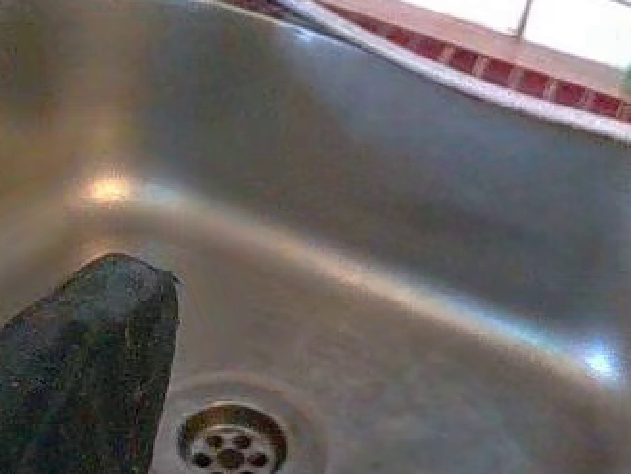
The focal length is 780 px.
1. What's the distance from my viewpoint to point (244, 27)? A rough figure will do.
around 17 inches
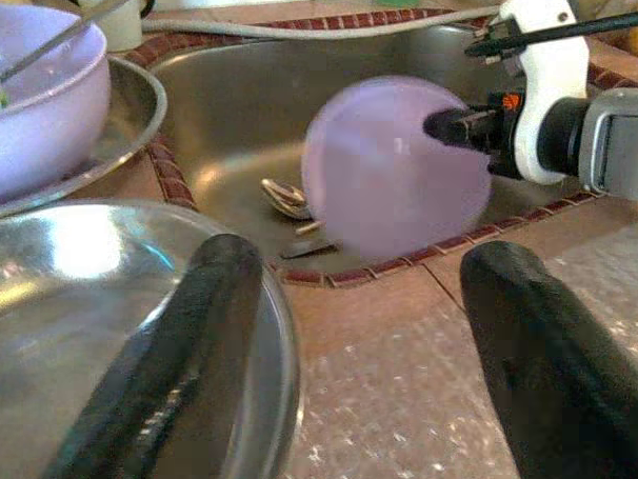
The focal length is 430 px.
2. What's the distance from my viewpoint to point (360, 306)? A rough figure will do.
around 7 inches
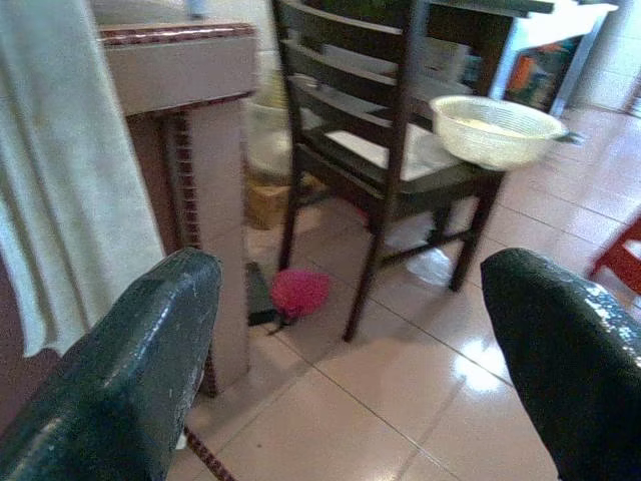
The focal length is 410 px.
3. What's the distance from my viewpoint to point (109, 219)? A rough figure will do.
around 16 inches
